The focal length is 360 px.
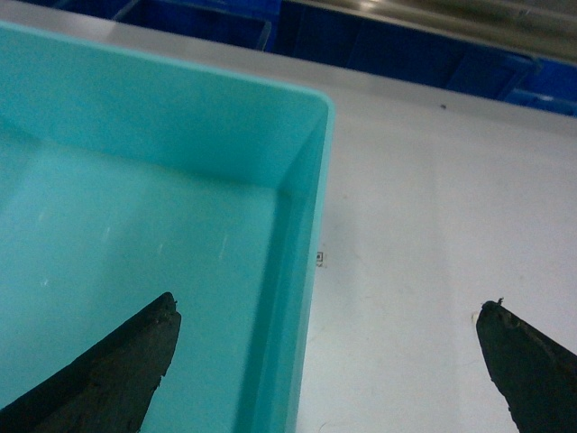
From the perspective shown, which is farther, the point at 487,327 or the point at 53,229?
the point at 53,229

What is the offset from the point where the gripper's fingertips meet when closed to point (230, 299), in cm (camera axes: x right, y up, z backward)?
(-5.3, -2.9, -14.3)

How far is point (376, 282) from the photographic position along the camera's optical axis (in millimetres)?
268

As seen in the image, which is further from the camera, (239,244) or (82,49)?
(239,244)

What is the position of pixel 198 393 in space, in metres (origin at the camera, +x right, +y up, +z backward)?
(-0.058, -0.102, -0.214)

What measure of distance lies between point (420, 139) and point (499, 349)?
0.964ft

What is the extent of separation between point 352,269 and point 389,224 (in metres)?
0.06

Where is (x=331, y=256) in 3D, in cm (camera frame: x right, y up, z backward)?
(2.7, -2.5, -27.2)

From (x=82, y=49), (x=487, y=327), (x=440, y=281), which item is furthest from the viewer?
(x=440, y=281)

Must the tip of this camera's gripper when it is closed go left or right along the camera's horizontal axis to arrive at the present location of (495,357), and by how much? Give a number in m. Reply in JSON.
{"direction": "right", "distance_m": 0.042}

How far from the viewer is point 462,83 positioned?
2.189 ft

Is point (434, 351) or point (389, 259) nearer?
point (434, 351)

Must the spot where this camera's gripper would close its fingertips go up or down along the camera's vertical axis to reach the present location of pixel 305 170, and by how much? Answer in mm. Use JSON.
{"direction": "up", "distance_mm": 59}

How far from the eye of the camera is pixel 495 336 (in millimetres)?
92

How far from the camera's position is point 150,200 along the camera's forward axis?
0.889 ft

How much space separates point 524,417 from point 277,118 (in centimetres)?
19.3

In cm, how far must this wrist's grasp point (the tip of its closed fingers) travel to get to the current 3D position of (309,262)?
5.9

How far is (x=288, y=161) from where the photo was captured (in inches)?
10.20

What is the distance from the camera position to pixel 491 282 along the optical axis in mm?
285

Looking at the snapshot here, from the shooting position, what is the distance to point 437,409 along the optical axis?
0.23 meters

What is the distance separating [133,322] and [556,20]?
1.269ft

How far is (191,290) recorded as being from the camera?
0.24m

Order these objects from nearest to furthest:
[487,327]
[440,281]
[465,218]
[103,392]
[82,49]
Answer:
[103,392] < [487,327] < [82,49] < [440,281] < [465,218]

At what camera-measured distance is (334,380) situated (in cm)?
23.0

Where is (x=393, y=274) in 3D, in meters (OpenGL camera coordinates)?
(0.075, -0.039, -0.274)

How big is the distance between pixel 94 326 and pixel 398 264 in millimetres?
215

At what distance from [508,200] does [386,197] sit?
0.12m
